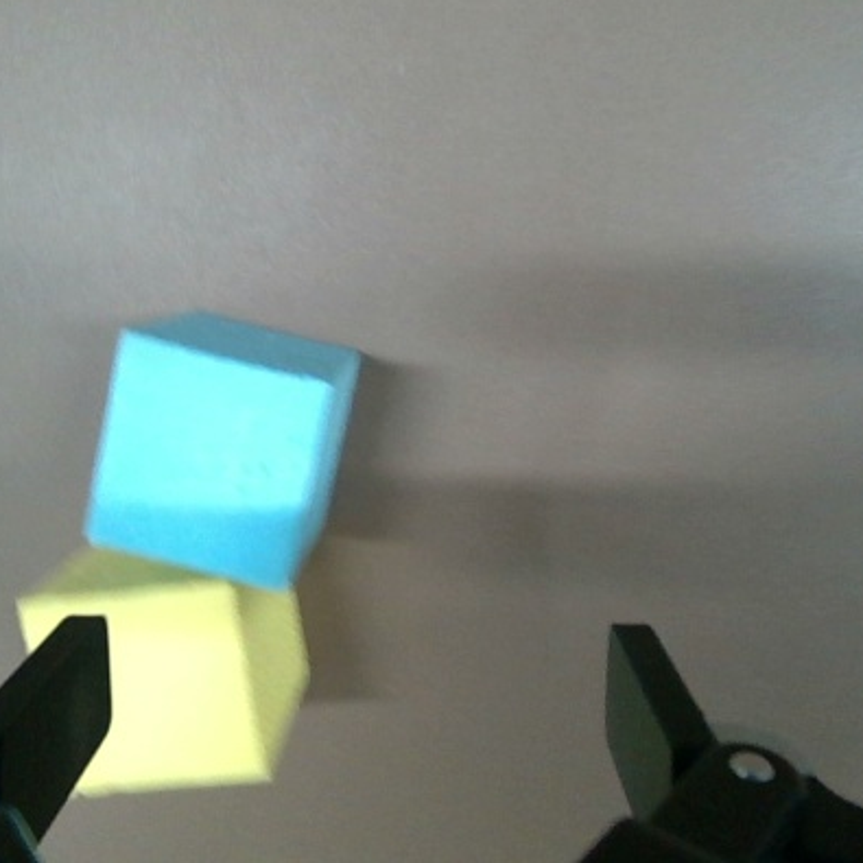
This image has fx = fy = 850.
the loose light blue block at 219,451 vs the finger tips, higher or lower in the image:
higher
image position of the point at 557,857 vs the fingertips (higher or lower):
lower
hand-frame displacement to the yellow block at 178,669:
6 centimetres to the left, 4 centimetres down and 7 centimetres forward
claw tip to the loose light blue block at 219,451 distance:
9 centimetres
